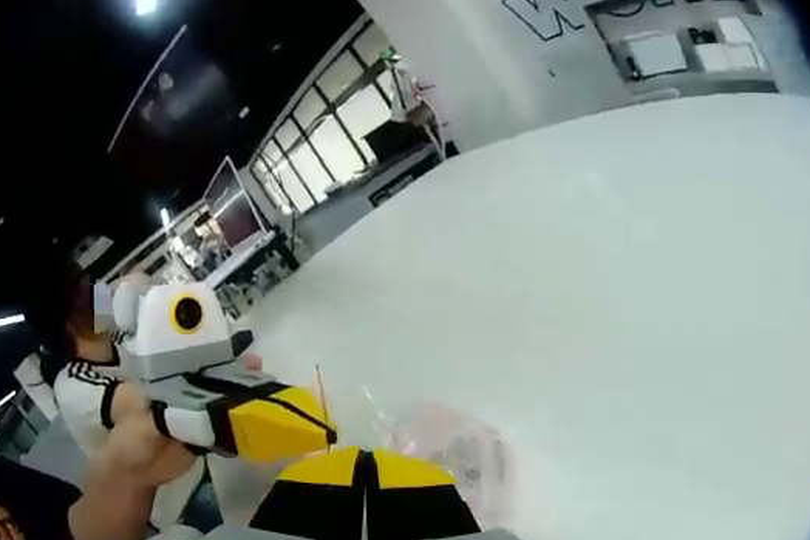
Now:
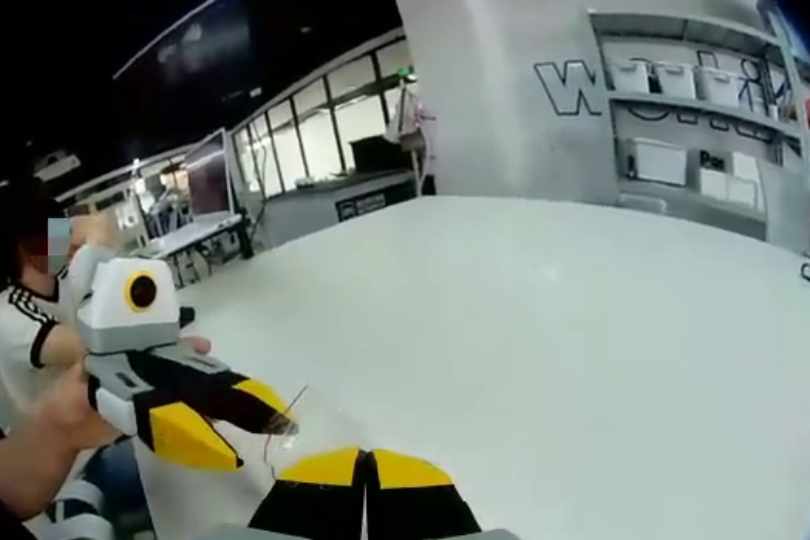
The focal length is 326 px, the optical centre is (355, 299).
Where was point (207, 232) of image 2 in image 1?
[247, 256]
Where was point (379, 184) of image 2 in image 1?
[404, 166]
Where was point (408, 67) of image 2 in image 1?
[388, 48]
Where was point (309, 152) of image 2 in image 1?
[328, 159]
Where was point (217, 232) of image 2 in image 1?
[257, 255]
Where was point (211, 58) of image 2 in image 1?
[193, 101]
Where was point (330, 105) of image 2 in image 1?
[331, 110]
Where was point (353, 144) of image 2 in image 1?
[366, 138]
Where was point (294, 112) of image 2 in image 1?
[300, 128]
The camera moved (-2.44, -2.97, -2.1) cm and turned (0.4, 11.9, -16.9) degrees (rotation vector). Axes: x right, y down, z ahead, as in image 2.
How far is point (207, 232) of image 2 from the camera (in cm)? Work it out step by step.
Match in image 1: (247, 256)
Lens distortion: too large to triangulate
Depth ≈ 77.1 cm
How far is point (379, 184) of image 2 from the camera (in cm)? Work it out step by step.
Match in image 1: (404, 166)
Lens distortion: too large to triangulate
Depth ≈ 270.2 cm
